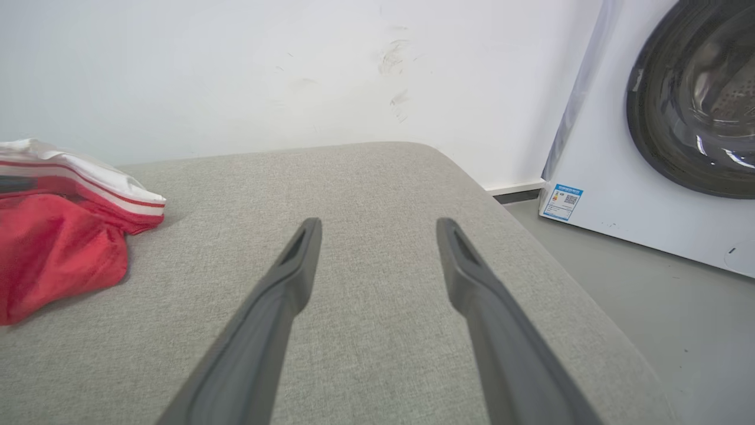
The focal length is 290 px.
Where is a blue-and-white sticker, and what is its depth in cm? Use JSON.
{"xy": [564, 196], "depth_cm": 82.6}
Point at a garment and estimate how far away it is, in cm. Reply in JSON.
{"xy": [101, 214], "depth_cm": 25.8}
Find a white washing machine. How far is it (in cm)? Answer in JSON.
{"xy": [649, 175], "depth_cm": 69.9}
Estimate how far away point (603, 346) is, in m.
0.21
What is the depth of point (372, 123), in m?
0.71
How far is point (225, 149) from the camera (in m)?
0.65
